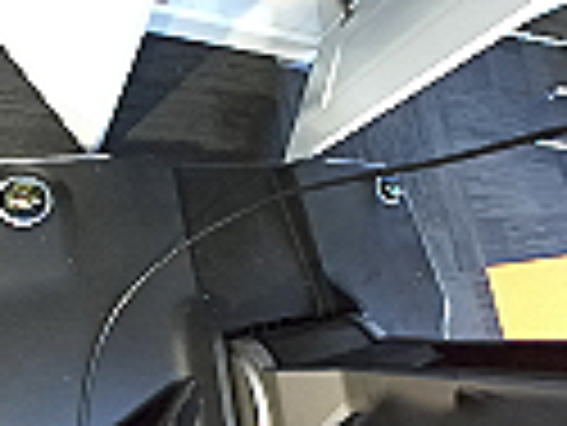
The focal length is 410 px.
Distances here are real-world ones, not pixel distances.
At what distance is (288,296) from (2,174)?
380 mm

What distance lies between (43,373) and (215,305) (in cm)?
20.4

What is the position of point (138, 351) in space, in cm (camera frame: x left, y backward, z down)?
(15.2, -41.3, 14.6)

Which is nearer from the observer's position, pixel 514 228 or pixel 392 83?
pixel 392 83

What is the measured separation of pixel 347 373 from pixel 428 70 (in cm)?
43.8

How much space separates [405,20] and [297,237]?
1.293ft

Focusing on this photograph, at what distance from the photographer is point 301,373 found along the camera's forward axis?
34.7cm

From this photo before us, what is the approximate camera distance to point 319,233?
24.32 inches

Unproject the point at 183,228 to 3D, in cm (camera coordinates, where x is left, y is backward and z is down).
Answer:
(12.6, -50.7, 2.0)

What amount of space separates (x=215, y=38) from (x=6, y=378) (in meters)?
0.853

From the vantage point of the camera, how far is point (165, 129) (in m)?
0.860

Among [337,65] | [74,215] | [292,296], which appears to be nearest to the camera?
[74,215]

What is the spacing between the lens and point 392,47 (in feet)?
2.284

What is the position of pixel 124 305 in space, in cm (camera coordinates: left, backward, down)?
(17.2, -42.7, 10.1)

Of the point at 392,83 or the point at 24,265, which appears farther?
the point at 392,83

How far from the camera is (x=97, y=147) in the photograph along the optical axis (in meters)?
0.708

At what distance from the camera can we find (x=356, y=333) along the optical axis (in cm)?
45.5

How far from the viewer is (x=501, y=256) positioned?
1335 mm

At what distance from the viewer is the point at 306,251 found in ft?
2.008

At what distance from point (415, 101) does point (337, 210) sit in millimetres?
833

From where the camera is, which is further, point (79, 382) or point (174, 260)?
point (174, 260)

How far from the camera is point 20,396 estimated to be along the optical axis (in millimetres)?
346

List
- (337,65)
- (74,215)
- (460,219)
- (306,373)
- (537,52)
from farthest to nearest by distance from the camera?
(537,52) > (460,219) > (337,65) > (74,215) > (306,373)
